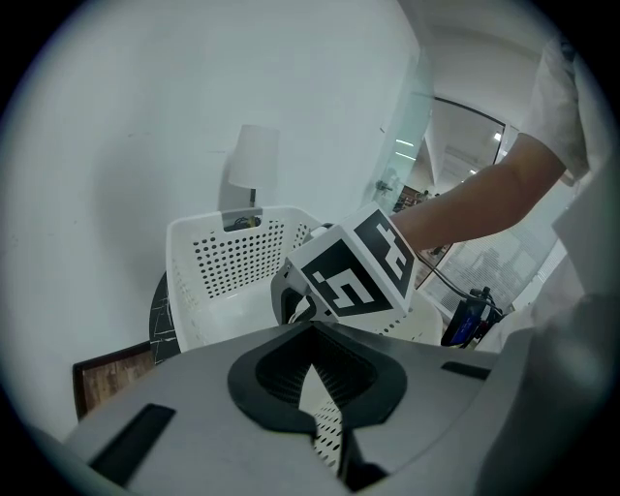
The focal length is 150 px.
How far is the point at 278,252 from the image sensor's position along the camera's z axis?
36.7cm

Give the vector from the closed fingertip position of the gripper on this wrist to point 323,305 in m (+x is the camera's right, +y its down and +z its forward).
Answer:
(0.006, 0.010, 0.046)

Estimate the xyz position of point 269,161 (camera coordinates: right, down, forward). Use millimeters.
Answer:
(-119, -256, 381)

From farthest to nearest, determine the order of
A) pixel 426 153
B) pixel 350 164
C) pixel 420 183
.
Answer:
pixel 420 183 → pixel 426 153 → pixel 350 164

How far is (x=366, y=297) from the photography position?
0.084 metres

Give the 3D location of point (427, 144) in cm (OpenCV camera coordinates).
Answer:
(238.4, -212.2, 210.8)

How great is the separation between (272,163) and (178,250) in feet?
1.127

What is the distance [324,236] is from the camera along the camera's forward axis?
8.4 cm

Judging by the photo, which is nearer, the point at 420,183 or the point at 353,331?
the point at 353,331

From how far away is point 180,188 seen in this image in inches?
14.63

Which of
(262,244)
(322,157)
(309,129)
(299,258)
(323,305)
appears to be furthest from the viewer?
(322,157)

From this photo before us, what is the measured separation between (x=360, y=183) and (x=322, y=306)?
112.8 centimetres

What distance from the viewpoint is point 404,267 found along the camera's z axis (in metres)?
0.090

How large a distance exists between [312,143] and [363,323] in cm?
77.1

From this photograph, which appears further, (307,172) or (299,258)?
(307,172)

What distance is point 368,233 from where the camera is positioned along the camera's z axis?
0.276 ft

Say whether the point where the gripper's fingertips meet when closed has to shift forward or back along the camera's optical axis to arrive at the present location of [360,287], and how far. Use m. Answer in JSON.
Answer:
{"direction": "back", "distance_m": 0.027}

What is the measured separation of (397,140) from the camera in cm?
104.1

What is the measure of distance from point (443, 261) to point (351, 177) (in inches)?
62.13

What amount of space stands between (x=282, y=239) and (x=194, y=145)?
431 millimetres

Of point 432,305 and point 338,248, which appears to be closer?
point 338,248

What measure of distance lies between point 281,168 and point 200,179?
33.9 cm

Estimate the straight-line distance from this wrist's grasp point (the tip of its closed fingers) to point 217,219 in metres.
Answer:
0.226

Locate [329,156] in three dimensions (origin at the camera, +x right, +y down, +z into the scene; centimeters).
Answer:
(10.7, -51.4, 72.8)

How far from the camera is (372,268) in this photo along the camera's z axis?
0.074 metres

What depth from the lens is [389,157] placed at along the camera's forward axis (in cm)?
106.7

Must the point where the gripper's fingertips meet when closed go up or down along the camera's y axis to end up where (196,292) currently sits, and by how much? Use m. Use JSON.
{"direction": "down", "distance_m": 0.037}
